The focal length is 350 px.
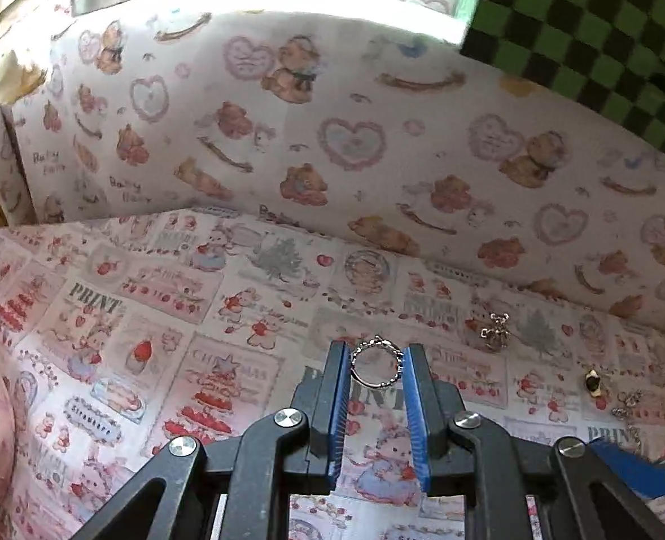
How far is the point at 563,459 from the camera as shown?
2.18 inches

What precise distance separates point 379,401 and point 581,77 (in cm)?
17.2

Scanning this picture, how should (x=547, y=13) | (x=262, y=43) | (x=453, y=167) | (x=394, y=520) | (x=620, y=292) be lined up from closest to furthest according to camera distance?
(x=547, y=13)
(x=394, y=520)
(x=262, y=43)
(x=453, y=167)
(x=620, y=292)

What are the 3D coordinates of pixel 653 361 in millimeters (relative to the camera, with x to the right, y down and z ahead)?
(259, 78, 185)

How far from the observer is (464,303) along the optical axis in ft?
0.67

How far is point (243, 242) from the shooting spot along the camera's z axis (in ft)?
0.72

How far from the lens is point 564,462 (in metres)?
0.05

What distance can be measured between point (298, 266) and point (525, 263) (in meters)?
0.15

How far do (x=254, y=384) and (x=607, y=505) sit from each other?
0.15 metres

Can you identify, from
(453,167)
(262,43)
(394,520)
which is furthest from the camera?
(453,167)

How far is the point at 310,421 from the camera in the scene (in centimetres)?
8.3

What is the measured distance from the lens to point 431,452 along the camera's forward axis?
2.75 inches

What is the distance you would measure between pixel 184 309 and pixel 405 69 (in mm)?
170

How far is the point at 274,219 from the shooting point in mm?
231

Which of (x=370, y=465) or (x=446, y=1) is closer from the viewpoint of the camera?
(x=370, y=465)

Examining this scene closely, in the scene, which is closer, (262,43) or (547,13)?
(547,13)

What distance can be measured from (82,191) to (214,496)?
0.31 m

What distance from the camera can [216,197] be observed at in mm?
231

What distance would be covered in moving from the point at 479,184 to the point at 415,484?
0.512ft

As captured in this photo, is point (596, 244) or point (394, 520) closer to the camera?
point (394, 520)

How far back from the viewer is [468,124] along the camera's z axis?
0.15m

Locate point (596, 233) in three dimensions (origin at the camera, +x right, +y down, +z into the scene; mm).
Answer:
(163, -22, 169)

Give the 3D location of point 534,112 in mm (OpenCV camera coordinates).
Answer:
(94, -75, 131)
